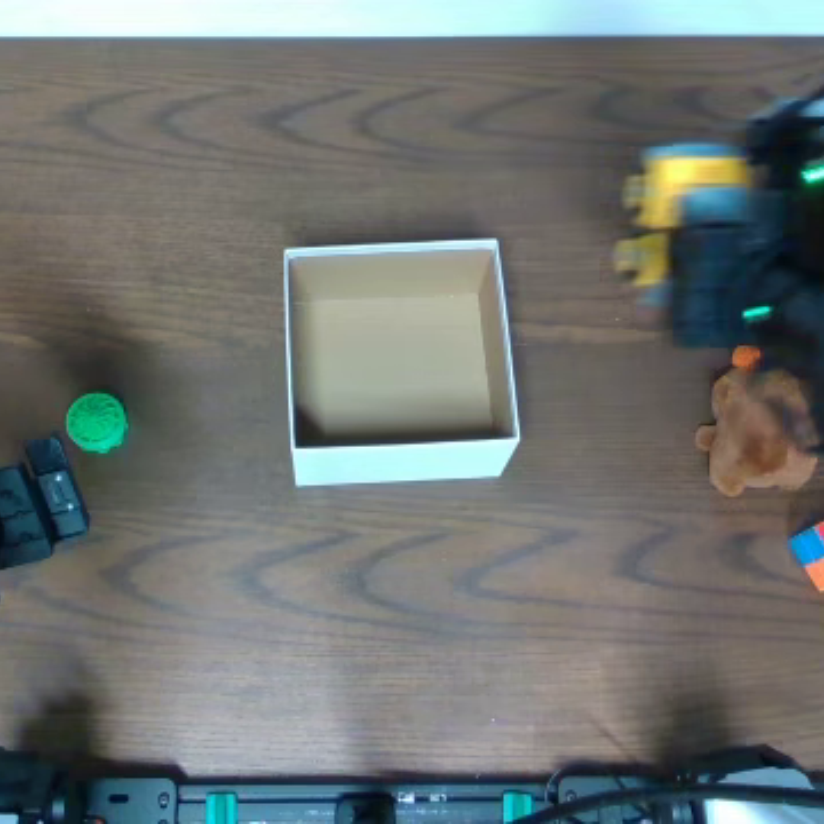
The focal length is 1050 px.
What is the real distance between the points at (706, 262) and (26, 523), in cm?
41.2
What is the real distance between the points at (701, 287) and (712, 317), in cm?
2.0
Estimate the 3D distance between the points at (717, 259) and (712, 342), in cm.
4.8
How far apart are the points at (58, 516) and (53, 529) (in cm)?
1.0
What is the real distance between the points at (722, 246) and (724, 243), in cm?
0.2
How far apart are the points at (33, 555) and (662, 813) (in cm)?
46.4
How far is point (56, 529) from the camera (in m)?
0.641
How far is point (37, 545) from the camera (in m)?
0.622
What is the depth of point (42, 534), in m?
0.619
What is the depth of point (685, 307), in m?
0.579
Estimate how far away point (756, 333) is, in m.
0.550
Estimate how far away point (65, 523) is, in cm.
64.0
